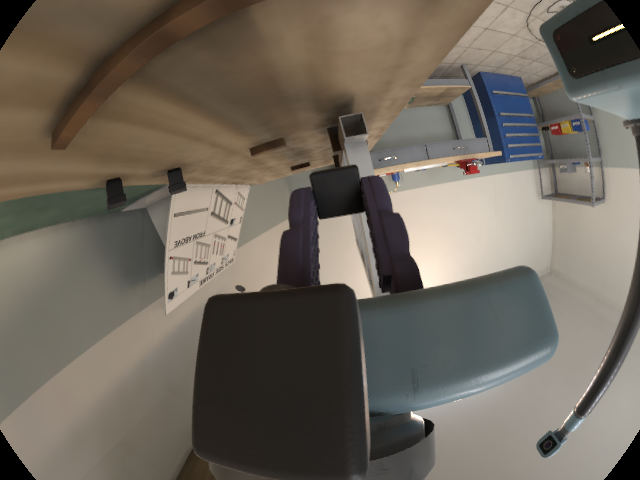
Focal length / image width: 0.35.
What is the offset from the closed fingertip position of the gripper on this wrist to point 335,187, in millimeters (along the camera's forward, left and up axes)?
(-7, -10, 3)

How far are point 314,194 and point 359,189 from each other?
0.02m

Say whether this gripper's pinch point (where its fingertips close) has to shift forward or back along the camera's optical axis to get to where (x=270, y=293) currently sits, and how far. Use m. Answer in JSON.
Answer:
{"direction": "back", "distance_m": 0.077}

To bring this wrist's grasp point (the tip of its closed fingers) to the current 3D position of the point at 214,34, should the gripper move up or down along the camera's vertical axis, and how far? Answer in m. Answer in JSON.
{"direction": "up", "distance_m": 0.073}

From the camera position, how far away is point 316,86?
15.2 centimetres

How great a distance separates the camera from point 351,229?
7.572 ft

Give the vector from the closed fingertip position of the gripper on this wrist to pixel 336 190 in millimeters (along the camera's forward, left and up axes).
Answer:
(-6, -11, 2)

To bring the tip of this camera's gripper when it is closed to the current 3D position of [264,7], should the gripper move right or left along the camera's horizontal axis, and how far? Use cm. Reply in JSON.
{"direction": "left", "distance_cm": 2.2}

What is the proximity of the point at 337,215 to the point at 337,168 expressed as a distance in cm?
2.4

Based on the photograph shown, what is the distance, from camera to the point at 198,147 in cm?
21.1

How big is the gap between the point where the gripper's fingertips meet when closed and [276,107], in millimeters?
120

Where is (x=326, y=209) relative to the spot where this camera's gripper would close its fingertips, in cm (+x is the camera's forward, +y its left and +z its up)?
(-0.2, -0.6, -0.7)

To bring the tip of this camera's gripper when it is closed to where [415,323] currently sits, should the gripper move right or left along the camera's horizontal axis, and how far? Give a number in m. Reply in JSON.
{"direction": "right", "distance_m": 0.026}

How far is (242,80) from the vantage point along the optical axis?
0.12 m

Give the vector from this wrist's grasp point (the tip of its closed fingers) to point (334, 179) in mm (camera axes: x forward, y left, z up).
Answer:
(-9, -9, 7)

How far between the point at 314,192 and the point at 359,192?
2.3 cm

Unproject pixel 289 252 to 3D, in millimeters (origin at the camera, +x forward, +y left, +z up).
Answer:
(87, 12, -5)

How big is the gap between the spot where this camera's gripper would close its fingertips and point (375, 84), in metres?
0.14

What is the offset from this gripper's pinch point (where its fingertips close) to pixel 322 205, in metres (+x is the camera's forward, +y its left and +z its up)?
(-0.003, -0.004, -0.005)

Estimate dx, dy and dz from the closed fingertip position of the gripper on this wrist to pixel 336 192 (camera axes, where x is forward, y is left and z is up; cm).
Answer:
(-0.6, -1.1, 0.1)
